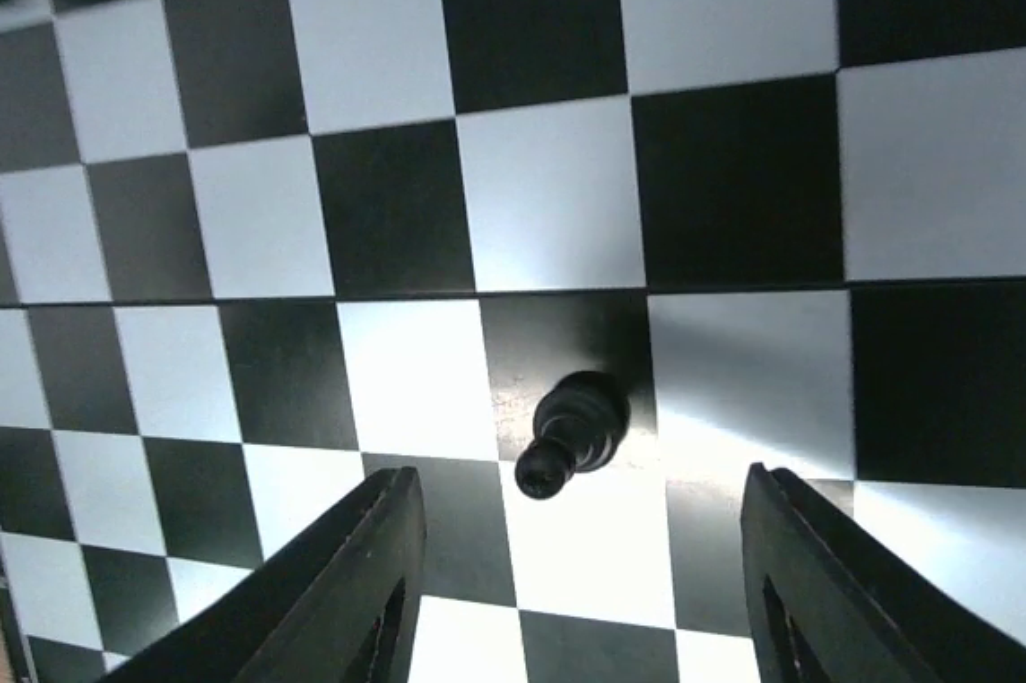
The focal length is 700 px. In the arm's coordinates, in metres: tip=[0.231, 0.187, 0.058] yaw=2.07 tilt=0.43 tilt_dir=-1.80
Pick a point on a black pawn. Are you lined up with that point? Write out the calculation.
Black pawn: at (583, 416)
Where the gripper would land: (633, 432)
Offset right in the image: about -0.008 m
Offset up in the image: about 0.003 m
Image right, in the arm's axes = (cos(yaw), sin(yaw)) = (cos(2.07), sin(2.07)) = (-0.479, 0.878)
Image up, in the arm's axes = (-sin(yaw), cos(yaw)) = (-0.878, -0.479)
Move = offset right * image right + offset up * image up = -0.008 * (-0.479, 0.878) + 0.003 * (-0.878, -0.479) = (0.001, -0.008) m
New position = tip + move = (0.231, 0.187) + (0.001, -0.008) = (0.232, 0.179) m
Length of the move = sqrt(0.001^2 + (-0.008)^2) = 0.008 m
Lined up (within 0.02 m)? 0.008 < 0.02, so yes
